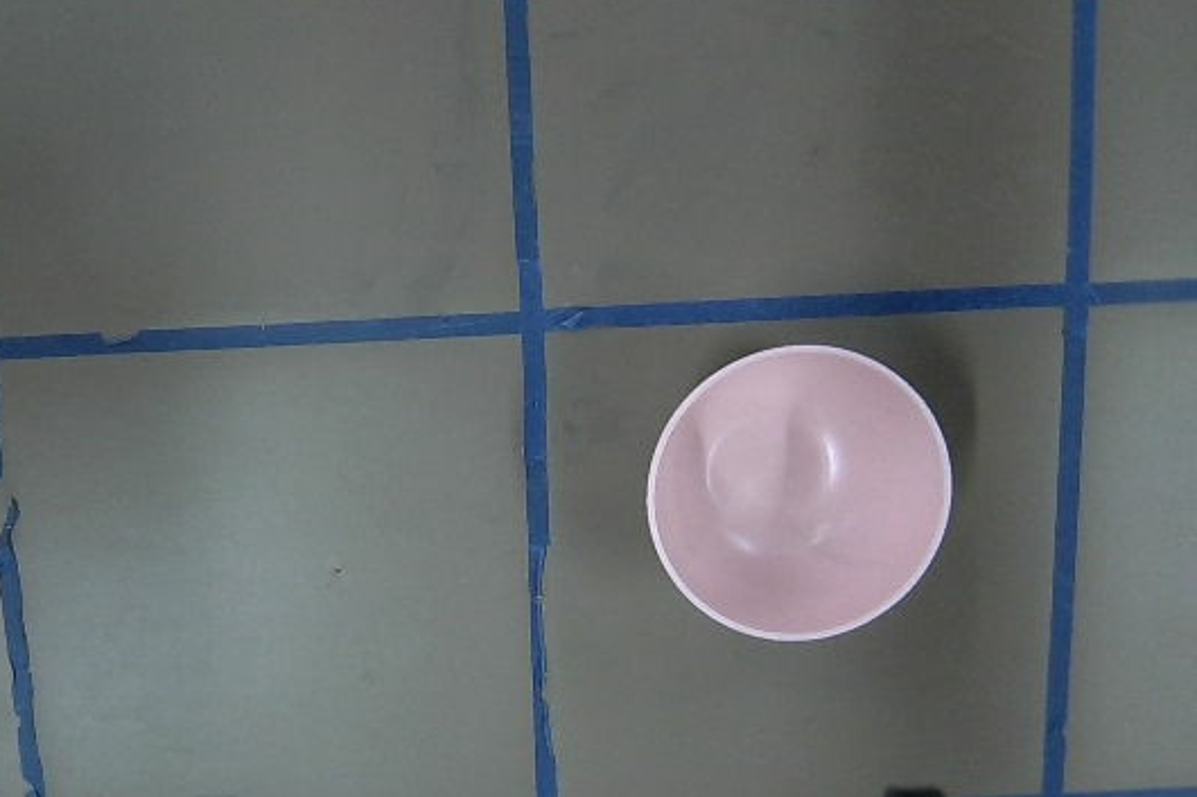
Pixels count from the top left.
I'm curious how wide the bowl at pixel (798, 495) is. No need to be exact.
Something like 12 cm.
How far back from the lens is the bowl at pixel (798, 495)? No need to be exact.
Its depth is about 46 cm.
